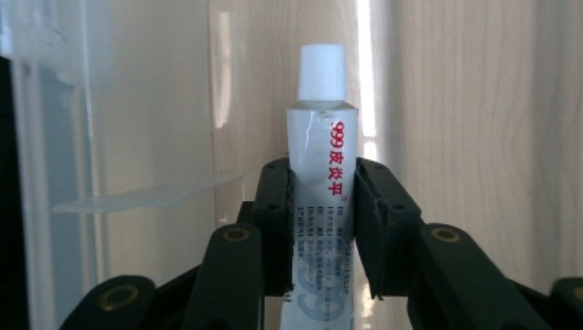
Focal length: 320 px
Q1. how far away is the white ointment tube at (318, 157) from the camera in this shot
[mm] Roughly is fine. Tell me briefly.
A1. Depth: 92 millimetres.

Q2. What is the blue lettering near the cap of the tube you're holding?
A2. The lettering near the cap is red, not blue; it reads 999皮炎平.

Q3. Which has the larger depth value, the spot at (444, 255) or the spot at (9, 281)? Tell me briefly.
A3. I'd go with the spot at (9, 281).

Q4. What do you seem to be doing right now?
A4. I seem to be picking up or holding a tube with my gripper.

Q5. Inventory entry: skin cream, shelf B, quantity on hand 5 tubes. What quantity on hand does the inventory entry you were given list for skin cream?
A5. 5 tubes

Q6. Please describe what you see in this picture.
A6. A black gripper is closed around a white tube with red and dark printed text, above a light wood-grain surface with a clear plastic item at the left.

